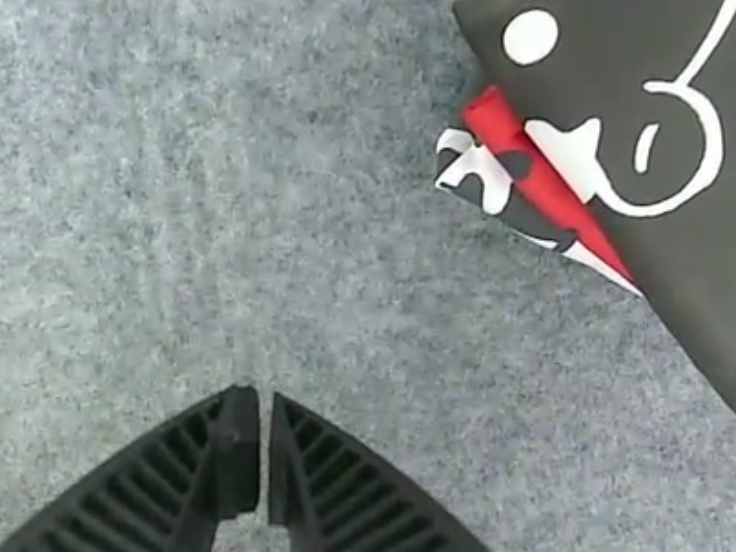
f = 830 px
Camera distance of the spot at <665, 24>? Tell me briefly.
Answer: 172mm, roughly.
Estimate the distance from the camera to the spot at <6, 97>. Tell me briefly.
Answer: Estimated at 218mm.
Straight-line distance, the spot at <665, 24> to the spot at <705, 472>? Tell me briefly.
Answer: Roughly 159mm.
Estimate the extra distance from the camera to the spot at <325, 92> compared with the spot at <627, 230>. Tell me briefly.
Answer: Looks like 44mm.
